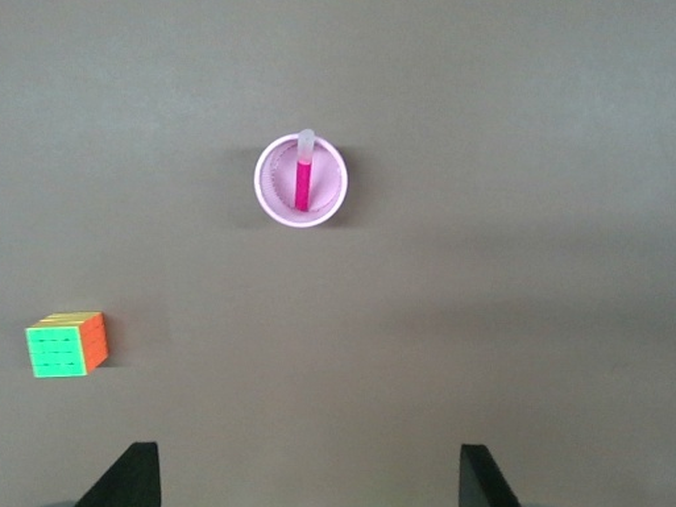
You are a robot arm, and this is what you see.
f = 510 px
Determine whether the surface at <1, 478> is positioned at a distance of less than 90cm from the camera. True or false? True.
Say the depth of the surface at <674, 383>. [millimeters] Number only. 641
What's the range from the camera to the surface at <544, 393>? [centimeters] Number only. 64.3
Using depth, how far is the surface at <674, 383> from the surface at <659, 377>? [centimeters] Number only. 2.3
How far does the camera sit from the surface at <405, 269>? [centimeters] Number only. 61.6
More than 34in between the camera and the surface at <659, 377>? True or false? False.
